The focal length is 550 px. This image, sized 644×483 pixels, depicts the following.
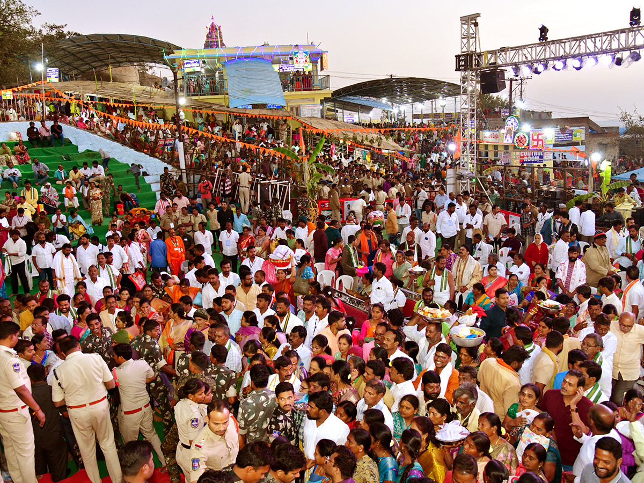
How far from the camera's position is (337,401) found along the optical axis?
15.6ft

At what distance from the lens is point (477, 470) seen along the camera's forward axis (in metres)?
3.53

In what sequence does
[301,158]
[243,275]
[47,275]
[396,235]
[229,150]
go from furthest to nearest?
[229,150]
[301,158]
[396,235]
[47,275]
[243,275]

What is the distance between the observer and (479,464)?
12.1 ft

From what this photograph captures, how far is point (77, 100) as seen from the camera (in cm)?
2153

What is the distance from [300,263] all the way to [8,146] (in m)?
13.2

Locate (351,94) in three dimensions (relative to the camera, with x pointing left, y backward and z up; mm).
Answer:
(-1873, -35094, 9434)

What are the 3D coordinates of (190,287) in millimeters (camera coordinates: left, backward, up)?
(1889, -7855, -665)

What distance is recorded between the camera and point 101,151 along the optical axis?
17.8 m

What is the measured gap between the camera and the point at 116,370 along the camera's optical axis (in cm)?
504

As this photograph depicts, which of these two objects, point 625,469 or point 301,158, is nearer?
point 625,469

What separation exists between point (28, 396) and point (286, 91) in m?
28.3

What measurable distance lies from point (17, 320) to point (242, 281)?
2.85 metres

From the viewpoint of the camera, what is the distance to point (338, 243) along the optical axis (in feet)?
29.1

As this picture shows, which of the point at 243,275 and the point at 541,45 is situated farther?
the point at 541,45

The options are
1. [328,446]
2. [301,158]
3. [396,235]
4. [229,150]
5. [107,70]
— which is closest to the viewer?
[328,446]

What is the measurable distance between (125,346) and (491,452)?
128 inches

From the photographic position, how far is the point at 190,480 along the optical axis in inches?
166

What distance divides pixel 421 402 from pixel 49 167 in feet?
49.1

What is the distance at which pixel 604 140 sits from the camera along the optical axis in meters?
40.7

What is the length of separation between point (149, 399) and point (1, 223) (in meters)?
7.08

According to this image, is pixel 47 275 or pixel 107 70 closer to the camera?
pixel 47 275

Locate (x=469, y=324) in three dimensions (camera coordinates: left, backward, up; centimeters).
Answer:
(-169, -629, -95)
